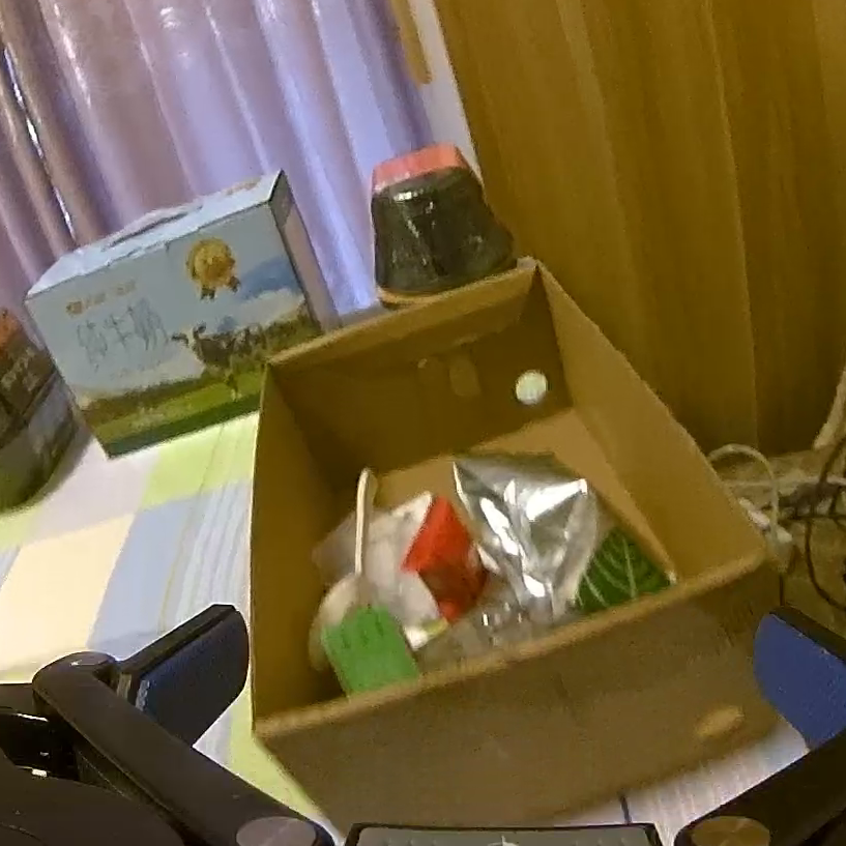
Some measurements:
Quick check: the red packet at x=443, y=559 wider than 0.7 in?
yes
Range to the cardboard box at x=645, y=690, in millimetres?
Roughly 300 mm.
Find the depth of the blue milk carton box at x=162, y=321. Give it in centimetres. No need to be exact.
Looks like 69 cm.
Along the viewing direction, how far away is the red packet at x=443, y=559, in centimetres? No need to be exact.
About 41 cm from the camera.
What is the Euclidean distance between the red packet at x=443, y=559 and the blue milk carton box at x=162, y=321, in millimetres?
That's roughly 434 mm.
